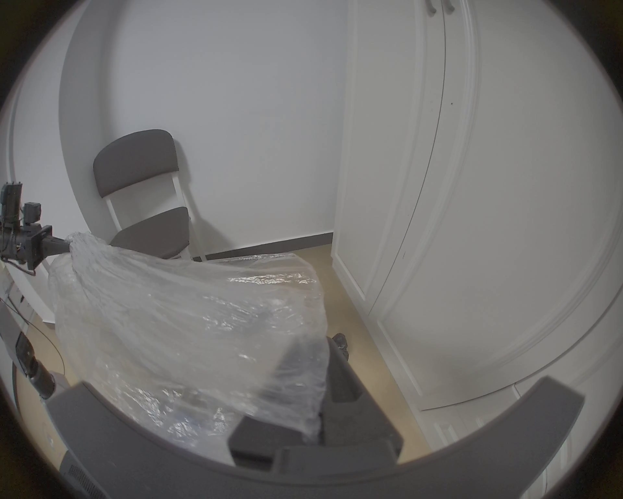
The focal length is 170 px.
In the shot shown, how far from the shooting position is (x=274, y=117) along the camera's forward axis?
0.601 meters

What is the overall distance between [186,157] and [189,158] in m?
0.017

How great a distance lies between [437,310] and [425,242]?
0.158 metres

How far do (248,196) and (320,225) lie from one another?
1.534 ft

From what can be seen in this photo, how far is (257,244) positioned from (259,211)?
0.696 ft

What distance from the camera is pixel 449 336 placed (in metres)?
0.284

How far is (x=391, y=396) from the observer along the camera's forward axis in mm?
456

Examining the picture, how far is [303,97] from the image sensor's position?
576 millimetres

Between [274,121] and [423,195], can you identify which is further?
[274,121]

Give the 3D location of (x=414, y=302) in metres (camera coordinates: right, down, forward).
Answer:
(0.269, 0.138, 0.387)

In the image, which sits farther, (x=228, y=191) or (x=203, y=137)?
(x=228, y=191)

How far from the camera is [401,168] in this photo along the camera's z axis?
0.348 metres

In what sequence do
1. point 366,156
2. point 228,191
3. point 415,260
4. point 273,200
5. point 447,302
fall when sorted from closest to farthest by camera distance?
point 447,302 < point 415,260 < point 366,156 < point 228,191 < point 273,200

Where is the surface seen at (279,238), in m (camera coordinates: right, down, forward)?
(-0.193, -0.067, 1.012)

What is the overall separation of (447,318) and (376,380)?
0.411 meters

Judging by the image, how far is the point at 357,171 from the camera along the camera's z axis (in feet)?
1.727

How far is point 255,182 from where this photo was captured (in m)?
0.759

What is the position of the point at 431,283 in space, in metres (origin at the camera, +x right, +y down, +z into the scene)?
(0.273, 0.077, 0.327)

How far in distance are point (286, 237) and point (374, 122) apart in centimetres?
77.2

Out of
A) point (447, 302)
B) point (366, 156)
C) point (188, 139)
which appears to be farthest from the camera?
point (188, 139)

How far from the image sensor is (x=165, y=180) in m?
0.587

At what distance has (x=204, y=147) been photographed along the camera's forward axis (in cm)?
58.1

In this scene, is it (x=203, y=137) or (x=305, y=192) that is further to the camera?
(x=305, y=192)
